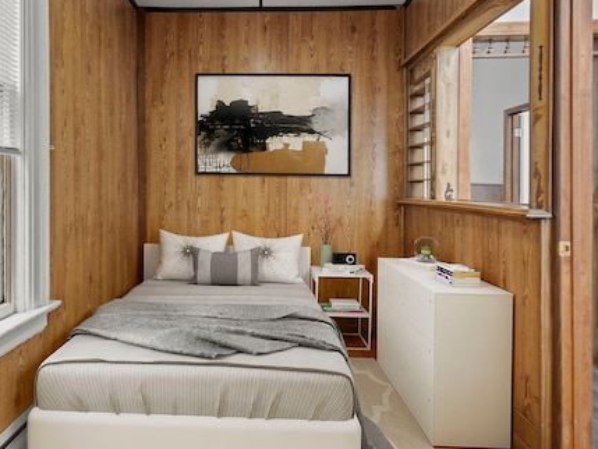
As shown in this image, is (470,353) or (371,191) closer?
(470,353)

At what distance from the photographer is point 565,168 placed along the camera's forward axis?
2120 millimetres

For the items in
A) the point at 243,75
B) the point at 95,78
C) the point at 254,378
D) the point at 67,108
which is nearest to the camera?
the point at 254,378

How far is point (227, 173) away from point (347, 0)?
1.69m

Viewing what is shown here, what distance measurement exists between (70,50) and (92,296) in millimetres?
1460

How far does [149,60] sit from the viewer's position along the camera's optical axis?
390 cm

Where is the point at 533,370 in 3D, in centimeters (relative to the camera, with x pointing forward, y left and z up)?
(230, -102, -64)

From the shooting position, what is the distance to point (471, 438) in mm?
2497

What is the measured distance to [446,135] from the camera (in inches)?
133

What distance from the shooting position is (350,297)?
4213mm

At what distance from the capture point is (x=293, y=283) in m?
3.68

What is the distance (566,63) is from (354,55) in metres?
2.19

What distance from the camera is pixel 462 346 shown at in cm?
247

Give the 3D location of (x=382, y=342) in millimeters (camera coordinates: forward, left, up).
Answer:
(3390, -550, -792)

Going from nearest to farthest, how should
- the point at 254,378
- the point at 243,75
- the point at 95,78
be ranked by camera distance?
the point at 254,378, the point at 95,78, the point at 243,75

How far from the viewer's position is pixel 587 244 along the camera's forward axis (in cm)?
213

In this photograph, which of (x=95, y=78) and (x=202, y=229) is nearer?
(x=95, y=78)

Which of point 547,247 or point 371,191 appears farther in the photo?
point 371,191

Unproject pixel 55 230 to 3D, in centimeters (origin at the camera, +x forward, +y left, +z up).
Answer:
(230, 123, -3)

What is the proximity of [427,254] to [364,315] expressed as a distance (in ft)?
2.40

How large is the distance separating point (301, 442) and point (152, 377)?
670 mm

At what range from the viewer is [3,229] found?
1960mm

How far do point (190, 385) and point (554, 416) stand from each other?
1.53 metres
